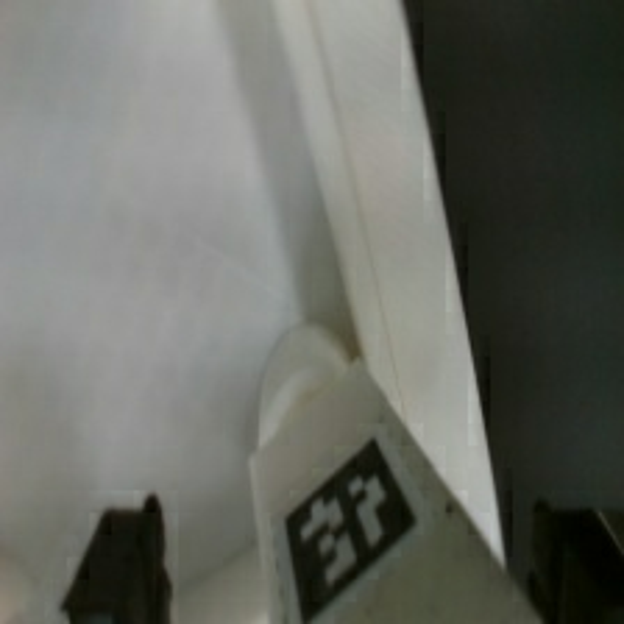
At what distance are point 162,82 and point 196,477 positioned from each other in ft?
0.24

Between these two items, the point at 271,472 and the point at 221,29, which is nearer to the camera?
the point at 271,472

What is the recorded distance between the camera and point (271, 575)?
3.16 inches

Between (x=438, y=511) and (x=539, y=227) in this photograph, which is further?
(x=539, y=227)

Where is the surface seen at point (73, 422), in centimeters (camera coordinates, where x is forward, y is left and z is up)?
(14.3, 7.9, -2.1)

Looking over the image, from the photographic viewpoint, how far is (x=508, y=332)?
0.15m

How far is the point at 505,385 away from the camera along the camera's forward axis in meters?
0.16

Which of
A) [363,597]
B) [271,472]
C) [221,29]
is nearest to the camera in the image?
[363,597]

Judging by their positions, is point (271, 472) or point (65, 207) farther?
point (65, 207)

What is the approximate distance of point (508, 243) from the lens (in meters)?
0.15

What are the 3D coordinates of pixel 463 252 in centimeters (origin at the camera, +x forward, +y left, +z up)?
(14.8, -5.0, 1.0)

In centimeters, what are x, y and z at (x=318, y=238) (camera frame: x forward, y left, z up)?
(14.2, -0.1, 1.3)

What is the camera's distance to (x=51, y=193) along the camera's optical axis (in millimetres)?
133

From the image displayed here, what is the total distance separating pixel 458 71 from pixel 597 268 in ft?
0.21

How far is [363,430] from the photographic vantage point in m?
0.09

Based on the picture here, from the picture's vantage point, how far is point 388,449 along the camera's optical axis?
86 mm

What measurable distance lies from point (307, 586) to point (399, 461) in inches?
0.84

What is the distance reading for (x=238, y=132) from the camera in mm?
136

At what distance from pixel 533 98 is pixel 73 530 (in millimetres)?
172

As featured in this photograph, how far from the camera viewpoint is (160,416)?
145mm

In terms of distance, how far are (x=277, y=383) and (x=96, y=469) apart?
6.4 cm

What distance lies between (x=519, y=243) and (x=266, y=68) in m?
0.09

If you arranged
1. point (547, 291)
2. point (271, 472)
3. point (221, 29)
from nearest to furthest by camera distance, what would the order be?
point (271, 472) → point (221, 29) → point (547, 291)
